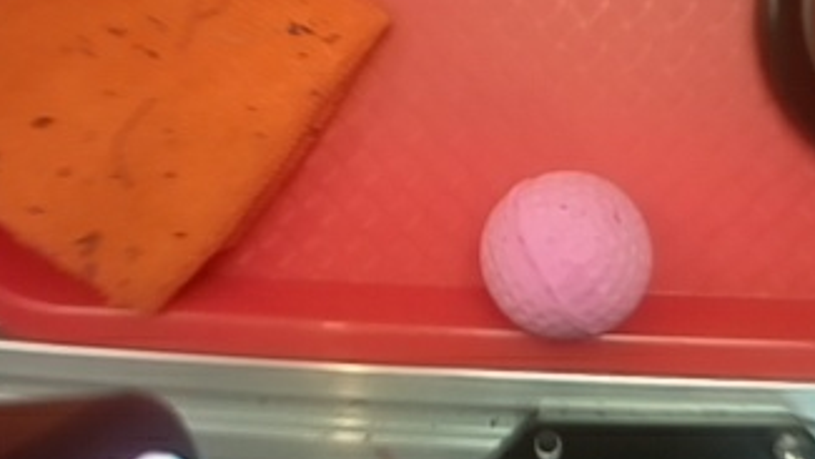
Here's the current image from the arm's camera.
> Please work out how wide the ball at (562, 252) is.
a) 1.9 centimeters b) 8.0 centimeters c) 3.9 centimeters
c) 3.9 centimeters
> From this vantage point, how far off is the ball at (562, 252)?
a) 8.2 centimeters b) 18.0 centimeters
b) 18.0 centimeters
